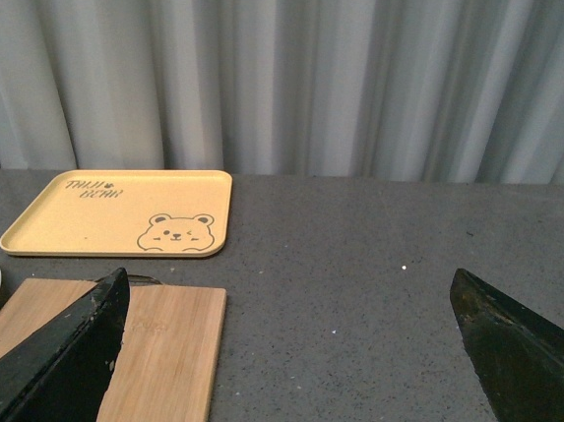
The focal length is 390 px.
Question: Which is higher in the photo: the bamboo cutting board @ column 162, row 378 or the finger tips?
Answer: The finger tips.

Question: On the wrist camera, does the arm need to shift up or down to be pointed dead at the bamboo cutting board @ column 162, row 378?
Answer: Down.

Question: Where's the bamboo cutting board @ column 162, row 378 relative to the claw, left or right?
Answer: Left.

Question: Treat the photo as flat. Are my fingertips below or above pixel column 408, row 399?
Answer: Above.

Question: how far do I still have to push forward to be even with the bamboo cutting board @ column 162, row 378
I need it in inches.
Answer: About 5.6 in.

